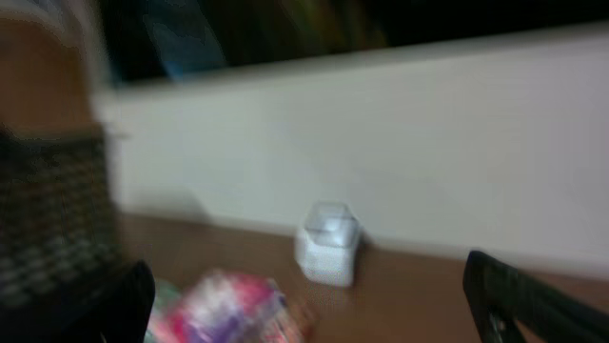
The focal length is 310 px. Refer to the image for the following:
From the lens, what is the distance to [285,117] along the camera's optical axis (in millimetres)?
679

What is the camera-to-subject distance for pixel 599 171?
0.474 m

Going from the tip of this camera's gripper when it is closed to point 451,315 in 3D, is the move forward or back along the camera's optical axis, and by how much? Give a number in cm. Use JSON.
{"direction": "forward", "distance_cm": 31.9}

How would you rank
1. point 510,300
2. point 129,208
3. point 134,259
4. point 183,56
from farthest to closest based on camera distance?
point 129,208 > point 183,56 > point 134,259 > point 510,300

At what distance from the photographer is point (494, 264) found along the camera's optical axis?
83 mm

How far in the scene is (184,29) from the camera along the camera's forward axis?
740 millimetres

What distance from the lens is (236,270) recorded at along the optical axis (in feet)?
1.890

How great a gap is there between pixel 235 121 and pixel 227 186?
17.0 cm

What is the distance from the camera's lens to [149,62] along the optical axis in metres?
0.811

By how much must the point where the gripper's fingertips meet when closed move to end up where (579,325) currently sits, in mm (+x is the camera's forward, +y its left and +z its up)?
(-37, -53, 6)

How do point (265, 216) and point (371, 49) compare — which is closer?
point (371, 49)

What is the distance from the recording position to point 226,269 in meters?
0.583

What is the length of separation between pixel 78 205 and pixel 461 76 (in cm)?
68.8

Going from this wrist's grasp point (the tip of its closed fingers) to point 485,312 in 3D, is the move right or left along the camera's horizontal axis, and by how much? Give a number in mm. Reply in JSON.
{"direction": "right", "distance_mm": 52}

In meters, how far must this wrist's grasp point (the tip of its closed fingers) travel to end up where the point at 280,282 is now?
0.460

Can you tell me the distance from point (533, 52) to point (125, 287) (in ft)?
1.988

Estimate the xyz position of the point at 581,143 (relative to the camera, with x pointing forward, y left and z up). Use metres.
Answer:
(0.476, -0.436, 0.042)

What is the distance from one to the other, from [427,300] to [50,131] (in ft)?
3.290

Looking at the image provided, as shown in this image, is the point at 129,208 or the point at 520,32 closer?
the point at 520,32

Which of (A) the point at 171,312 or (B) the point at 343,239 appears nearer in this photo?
(A) the point at 171,312

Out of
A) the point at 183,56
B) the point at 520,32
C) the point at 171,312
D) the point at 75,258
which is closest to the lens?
the point at 171,312

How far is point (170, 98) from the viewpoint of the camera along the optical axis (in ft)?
2.638

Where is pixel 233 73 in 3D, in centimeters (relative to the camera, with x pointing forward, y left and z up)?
(71.0, 15.7, 22.2)

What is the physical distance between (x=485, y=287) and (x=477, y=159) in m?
0.527

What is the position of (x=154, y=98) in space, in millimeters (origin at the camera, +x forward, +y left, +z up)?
(827, 396, 193)

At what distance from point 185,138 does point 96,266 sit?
0.369 meters

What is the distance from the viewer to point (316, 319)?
1.408ft
